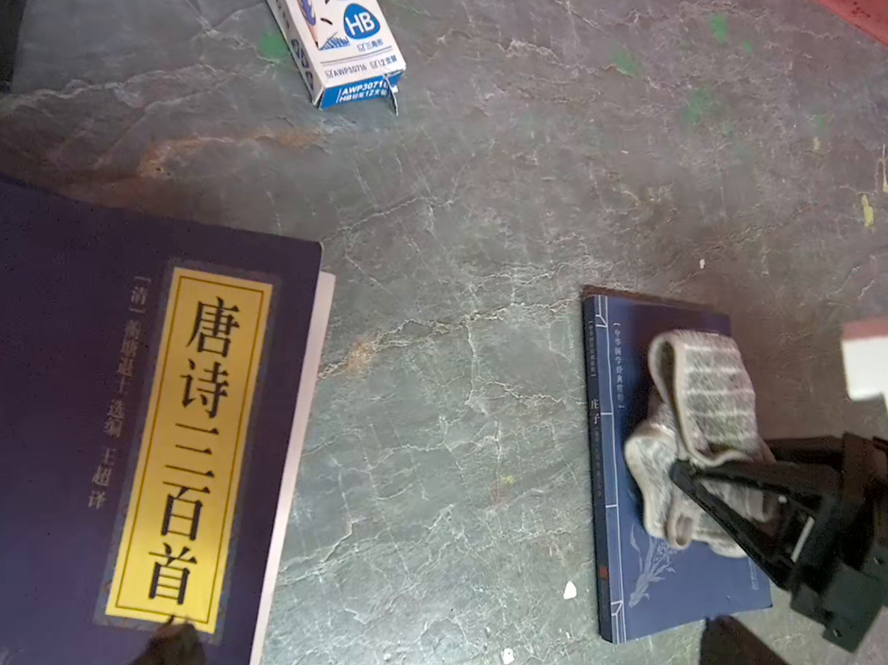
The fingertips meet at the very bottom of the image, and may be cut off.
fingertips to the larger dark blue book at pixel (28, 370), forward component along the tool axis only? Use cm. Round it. 6
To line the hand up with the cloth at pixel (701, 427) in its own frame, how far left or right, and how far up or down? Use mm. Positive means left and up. [-142, -75]
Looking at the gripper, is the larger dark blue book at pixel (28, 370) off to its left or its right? left
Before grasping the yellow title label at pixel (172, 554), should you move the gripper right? No
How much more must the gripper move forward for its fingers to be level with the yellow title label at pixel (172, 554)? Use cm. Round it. 4
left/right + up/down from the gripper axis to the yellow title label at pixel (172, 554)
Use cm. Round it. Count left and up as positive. [8, -2]
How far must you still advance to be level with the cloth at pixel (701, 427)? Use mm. 179
